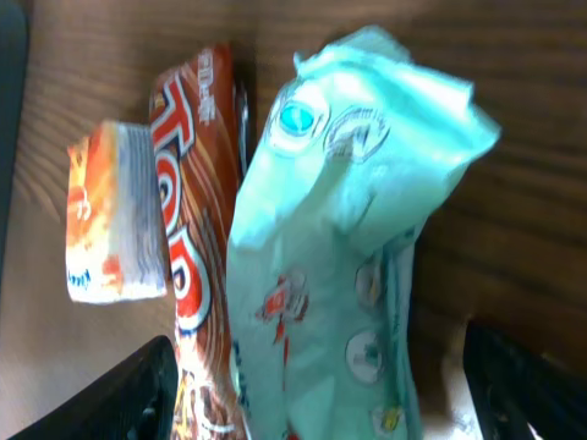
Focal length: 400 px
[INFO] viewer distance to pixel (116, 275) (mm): 156
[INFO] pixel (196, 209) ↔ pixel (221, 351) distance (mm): 47
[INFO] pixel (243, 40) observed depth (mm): 149
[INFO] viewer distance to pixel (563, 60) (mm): 83
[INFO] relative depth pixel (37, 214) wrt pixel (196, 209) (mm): 162
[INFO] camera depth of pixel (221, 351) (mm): 130
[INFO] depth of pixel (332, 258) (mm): 81
